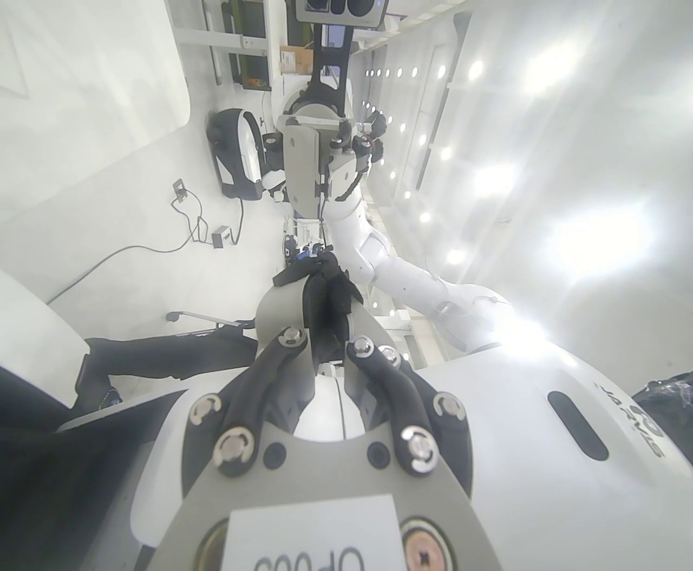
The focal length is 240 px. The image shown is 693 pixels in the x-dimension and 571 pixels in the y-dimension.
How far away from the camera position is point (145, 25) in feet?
1.023

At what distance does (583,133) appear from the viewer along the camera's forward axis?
11.212 ft

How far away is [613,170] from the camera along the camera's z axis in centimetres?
315.2

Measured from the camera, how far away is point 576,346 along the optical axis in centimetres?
357.1

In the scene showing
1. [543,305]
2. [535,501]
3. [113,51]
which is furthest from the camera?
[543,305]

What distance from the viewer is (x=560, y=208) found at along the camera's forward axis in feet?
12.209

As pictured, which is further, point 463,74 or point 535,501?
point 463,74

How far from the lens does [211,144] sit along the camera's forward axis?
1.960 metres

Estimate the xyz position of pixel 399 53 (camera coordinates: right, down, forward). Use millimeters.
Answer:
(1518, -5254, 5513)

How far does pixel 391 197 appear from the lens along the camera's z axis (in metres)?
6.802

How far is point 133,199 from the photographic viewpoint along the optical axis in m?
1.191

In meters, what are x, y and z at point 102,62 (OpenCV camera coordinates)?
(-0.240, -0.230, 0.250)

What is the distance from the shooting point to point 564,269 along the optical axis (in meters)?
3.688

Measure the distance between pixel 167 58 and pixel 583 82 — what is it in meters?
5.372

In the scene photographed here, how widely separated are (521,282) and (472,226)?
1358 millimetres

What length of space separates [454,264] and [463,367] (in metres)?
5.487

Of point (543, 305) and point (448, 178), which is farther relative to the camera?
point (448, 178)

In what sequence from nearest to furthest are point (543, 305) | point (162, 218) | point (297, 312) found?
point (297, 312) < point (162, 218) < point (543, 305)

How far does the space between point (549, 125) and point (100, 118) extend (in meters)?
5.479

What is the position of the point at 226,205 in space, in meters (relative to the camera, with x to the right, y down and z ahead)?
(-1.025, -0.755, 2.318)

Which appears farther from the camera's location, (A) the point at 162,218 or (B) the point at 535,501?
(A) the point at 162,218

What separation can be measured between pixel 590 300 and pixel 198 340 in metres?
4.829

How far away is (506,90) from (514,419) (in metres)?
5.672
